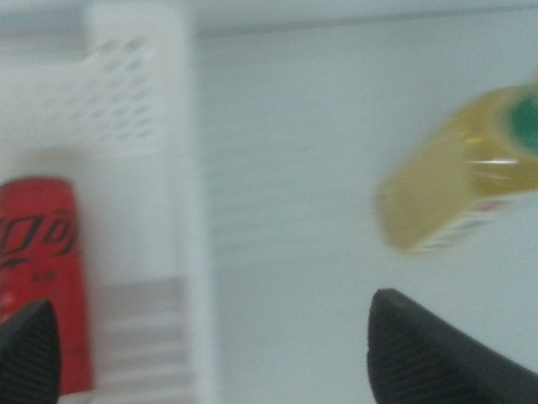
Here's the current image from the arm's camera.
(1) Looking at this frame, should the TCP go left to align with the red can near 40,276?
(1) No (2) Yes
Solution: (2) Yes
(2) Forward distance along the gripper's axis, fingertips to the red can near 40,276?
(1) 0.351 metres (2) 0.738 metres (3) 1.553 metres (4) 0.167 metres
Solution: (4) 0.167 metres
